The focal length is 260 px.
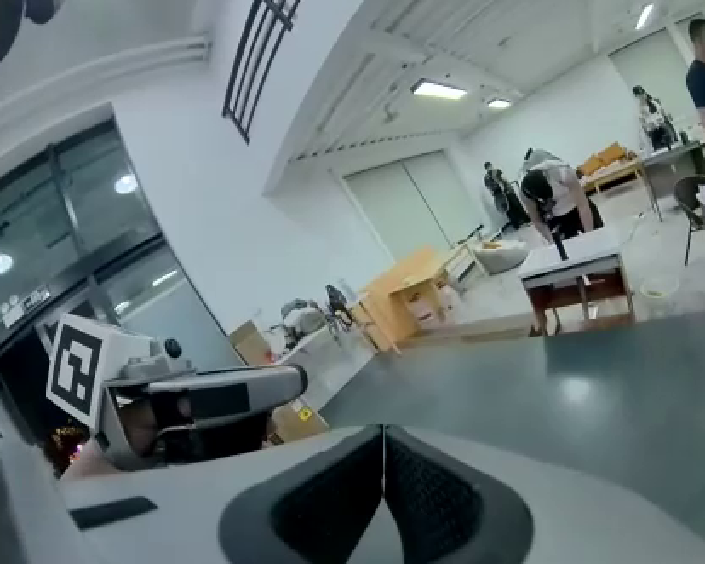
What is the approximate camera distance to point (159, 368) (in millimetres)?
164

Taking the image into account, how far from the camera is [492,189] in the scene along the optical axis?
4.994 metres

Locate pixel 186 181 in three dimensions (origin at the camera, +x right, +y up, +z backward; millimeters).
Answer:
(-1945, 1182, -2726)

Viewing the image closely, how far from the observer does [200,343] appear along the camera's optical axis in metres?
2.601

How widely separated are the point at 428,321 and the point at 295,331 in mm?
1799

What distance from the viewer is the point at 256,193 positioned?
3069 millimetres

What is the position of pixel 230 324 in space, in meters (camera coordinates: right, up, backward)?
(-1.330, -0.443, -2.693)

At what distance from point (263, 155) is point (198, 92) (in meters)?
1.663

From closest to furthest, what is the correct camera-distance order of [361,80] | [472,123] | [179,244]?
[361,80], [179,244], [472,123]

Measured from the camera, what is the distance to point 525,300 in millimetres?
2344

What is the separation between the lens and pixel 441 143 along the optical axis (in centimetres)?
504.4

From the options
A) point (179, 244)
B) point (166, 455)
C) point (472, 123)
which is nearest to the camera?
point (166, 455)

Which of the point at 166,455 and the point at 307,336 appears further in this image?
the point at 307,336

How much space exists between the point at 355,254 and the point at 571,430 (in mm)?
3088

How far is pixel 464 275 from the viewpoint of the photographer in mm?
4491

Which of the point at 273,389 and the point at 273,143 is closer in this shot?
the point at 273,389

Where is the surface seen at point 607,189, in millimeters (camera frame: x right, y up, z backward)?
(4828, 1933, -3479)

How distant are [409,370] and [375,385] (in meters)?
0.372

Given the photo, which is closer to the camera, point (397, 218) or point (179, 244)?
point (179, 244)

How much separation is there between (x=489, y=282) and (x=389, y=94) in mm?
2868

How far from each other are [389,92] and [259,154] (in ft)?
5.420

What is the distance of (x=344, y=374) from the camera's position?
9.006ft

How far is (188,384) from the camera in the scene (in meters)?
0.147
